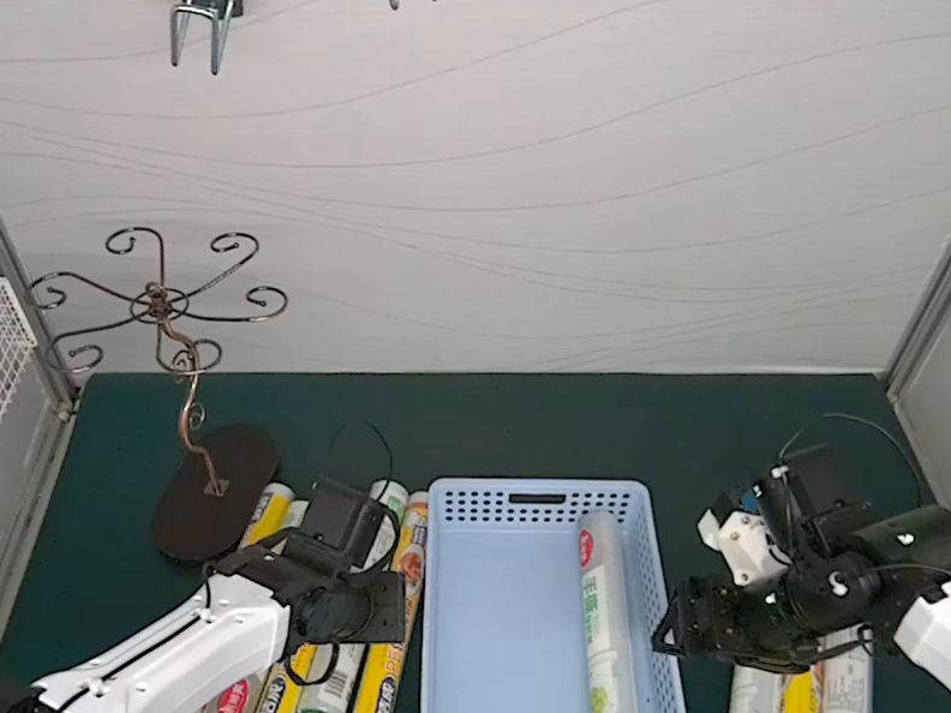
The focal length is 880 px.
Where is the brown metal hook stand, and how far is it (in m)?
(163, 309), 0.858 m
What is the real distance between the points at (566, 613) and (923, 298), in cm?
65.3
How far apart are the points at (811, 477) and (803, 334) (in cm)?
67.4
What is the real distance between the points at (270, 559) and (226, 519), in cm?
43.4
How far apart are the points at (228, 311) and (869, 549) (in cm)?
60.5
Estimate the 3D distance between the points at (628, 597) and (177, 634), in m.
0.57
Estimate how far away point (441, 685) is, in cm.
93.2
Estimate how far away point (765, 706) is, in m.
0.89
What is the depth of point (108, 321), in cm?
84.3
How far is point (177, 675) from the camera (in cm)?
52.6
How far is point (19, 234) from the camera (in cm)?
106.7
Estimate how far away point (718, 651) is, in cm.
67.3
